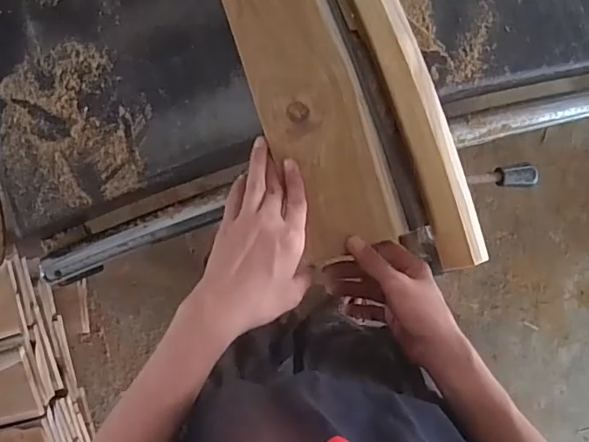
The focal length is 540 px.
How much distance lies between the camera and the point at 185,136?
0.550 metres

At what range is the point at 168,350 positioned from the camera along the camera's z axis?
0.424 meters

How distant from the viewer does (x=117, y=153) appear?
54.3 centimetres

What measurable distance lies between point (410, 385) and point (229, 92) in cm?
34.4

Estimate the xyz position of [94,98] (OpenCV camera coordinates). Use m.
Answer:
(-0.211, -0.139, 0.543)

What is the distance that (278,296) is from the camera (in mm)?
455

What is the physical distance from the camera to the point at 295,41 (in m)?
0.524

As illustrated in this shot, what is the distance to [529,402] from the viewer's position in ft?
4.542

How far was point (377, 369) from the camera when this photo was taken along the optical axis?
1.587 feet

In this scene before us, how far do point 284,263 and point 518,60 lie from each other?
0.359 m

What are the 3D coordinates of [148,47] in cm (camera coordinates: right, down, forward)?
(-15.3, -19.2, 54.7)

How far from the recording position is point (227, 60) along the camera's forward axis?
21.41 inches

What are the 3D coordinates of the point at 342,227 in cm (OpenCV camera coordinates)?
(4.7, 0.6, 52.9)

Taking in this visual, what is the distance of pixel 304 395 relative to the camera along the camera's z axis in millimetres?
363
